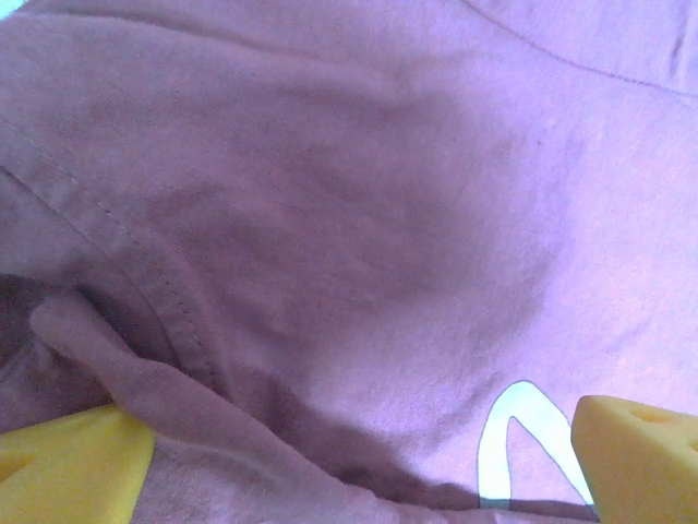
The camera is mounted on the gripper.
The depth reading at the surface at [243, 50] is 0.10 m.
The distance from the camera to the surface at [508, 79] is 0.13 m.
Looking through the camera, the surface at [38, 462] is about 0.07 m away.
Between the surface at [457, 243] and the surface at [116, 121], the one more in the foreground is the surface at [116, 121].
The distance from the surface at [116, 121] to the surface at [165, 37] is 0.02 m.
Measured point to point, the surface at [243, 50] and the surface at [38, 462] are 0.09 m apart.
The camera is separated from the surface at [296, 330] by 0.11 m.
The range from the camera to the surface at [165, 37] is 0.09 m.
